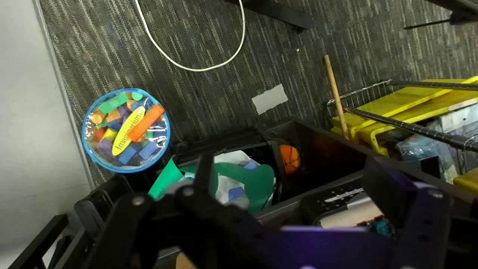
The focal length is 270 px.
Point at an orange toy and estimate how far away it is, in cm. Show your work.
Position in the image: (289, 152)
Endpoints: (287, 145), (294, 171)
Apparent span = sqrt((294 - 287)^2 + (171 - 145)^2) = 27 px
Physical span: about 12.7 cm
Depth = focal length * physical span / apparent span = 270 * 12.7 / 27 = 127.0 cm
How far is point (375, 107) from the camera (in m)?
1.339
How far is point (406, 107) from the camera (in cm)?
118.1
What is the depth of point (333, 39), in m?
1.462
